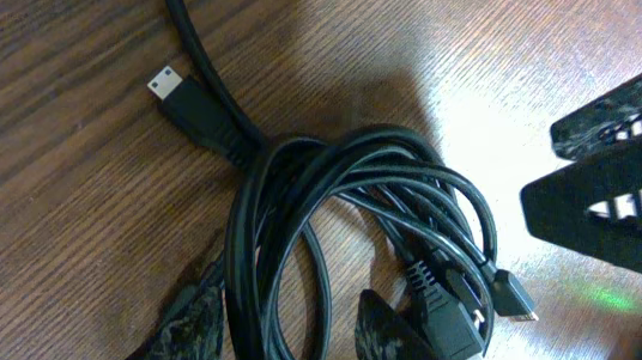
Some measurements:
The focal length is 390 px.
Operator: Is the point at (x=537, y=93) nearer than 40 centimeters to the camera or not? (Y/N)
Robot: Y.
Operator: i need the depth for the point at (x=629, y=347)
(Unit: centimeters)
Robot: The point at (x=629, y=347) sits about 26 centimeters away.
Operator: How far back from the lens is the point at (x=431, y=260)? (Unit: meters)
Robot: Somewhere near 0.17 meters.
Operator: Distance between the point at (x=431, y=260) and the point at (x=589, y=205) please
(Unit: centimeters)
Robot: 7 centimeters
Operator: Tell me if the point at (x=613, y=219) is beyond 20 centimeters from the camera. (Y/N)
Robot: N.
